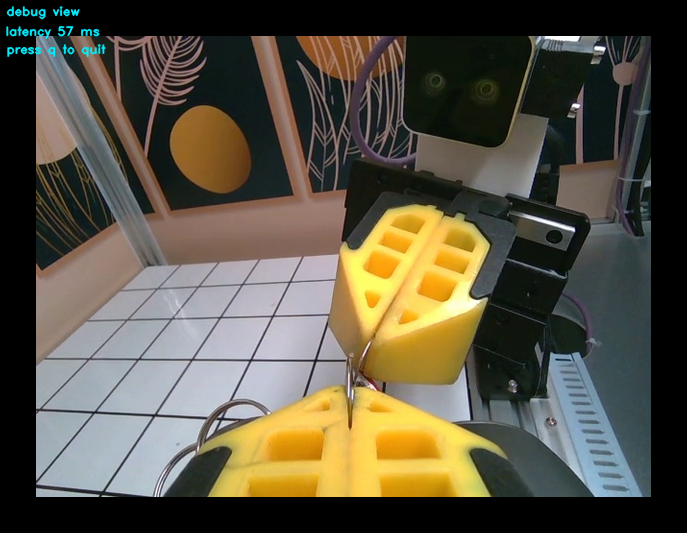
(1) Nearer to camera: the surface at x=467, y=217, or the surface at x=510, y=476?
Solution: surface at x=510, y=476
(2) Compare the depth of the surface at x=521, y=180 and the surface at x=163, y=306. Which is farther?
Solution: surface at x=163, y=306
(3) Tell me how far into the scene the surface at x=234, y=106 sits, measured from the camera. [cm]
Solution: 72.2
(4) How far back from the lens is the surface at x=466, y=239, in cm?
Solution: 13.6
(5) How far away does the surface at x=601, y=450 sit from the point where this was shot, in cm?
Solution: 35.6
